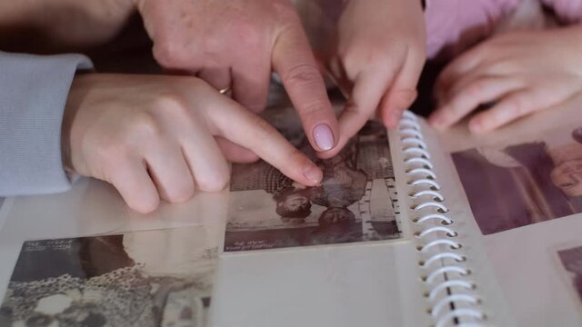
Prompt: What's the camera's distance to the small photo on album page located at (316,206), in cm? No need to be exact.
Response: Approx. 48 cm

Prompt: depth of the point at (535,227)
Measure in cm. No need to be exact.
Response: Approx. 46 cm

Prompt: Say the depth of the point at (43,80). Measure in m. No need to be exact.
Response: Approx. 0.49 m

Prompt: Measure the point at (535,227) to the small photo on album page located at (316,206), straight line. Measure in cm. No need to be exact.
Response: Approx. 11 cm

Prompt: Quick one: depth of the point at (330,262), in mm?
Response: Approx. 447 mm

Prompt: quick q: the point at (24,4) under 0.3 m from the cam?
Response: No

